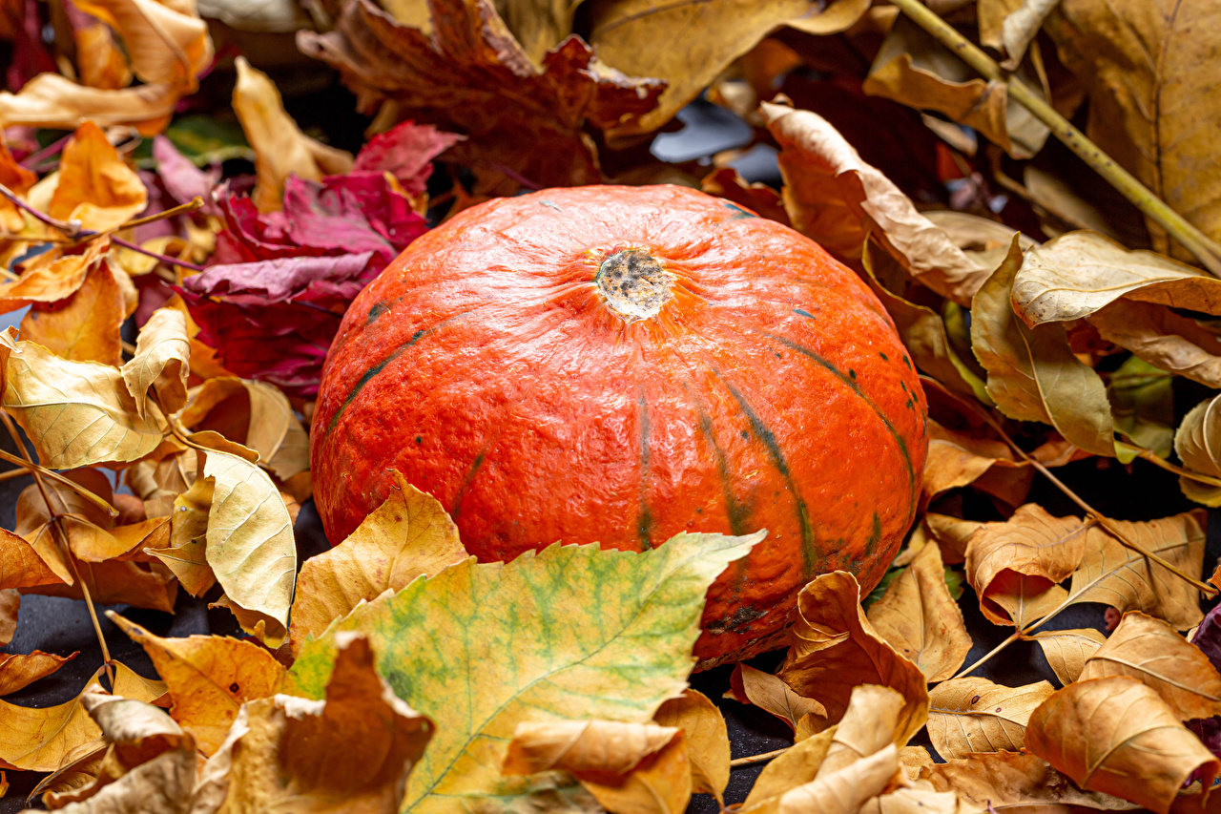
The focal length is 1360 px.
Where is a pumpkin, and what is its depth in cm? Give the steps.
Position in the image: (632, 396)
Edges: (335, 343), (925, 445)
Size in the image = sqrt((925 - 335)^2 + (445 - 343)^2) = 599 px
Real size: about 16.7 cm
Depth = focal length * real size / size in the image = 1360 * 16.7 / 599 = 37.9 cm
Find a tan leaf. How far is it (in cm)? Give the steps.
Position in the image: (862, 205)
Edges: (762, 110), (972, 294)
Size in the image = sqrt((972 - 762)^2 + (294 - 110)^2) = 279 px
Real size: about 9.3 cm
Depth = focal length * real size / size in the image = 1360 * 9.3 / 279 = 45.3 cm
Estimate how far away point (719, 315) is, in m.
0.385
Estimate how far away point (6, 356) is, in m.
0.377
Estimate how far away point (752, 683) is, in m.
0.396
